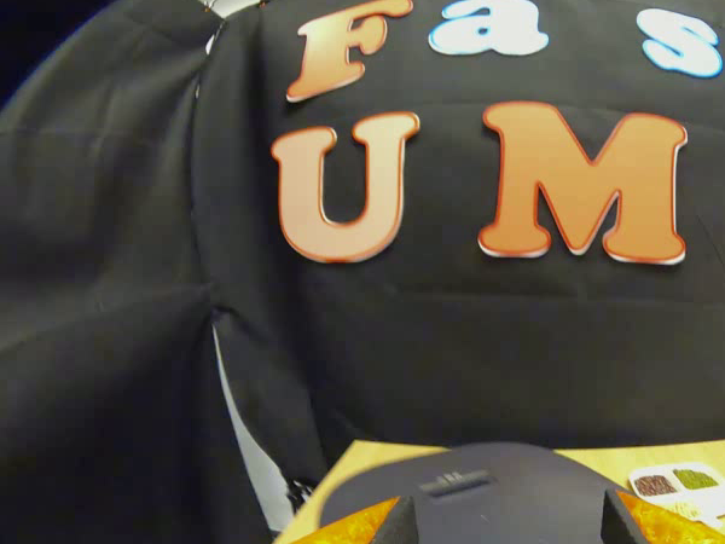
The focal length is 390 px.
| farther of the point at (380, 122) and the point at (294, 305) | The point at (294, 305). |
| farther object (the point at (402, 331) | the point at (590, 369)) | The point at (402, 331). |
| depth to the point at (573, 381) | 58.3 cm. |
| dist the point at (679, 219) to the point at (695, 272) | 11.4 cm. |
| viewer distance to the point at (679, 219) | 49.0 cm. |
| the point at (695, 272) depth | 48.2 cm. |
